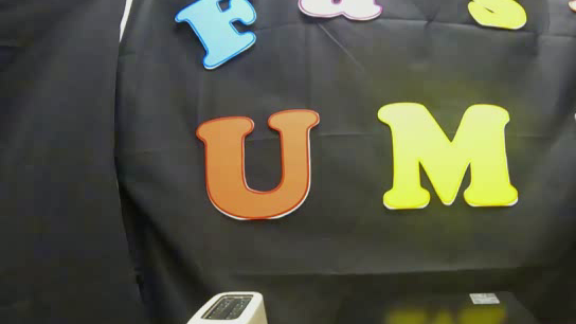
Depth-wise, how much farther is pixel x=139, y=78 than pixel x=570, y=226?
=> 262 millimeters
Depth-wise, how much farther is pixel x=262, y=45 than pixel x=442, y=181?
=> 150 millimeters
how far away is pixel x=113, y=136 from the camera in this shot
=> 815 millimeters
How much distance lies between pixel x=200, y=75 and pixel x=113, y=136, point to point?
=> 288 millimeters
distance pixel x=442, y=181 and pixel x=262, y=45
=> 606 millimeters
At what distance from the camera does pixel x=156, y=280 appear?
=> 814 millimeters
